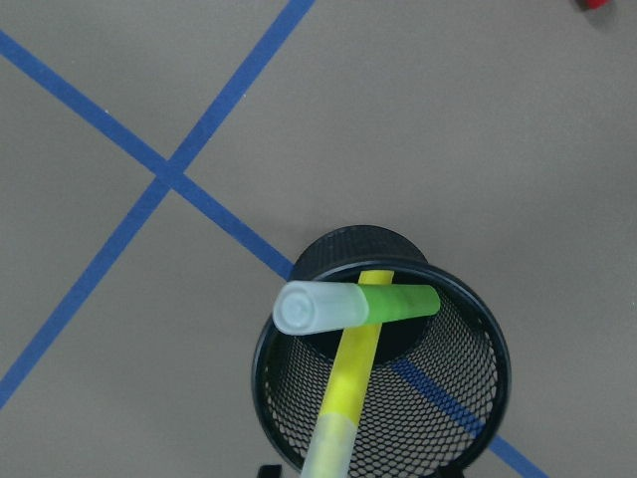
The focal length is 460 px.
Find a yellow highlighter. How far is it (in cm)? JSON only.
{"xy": [330, 448], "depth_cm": 15.4}
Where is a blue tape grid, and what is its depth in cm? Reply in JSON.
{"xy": [169, 171], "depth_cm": 24.1}
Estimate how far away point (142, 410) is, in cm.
26.6
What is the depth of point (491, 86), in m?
0.230
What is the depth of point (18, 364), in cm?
26.3
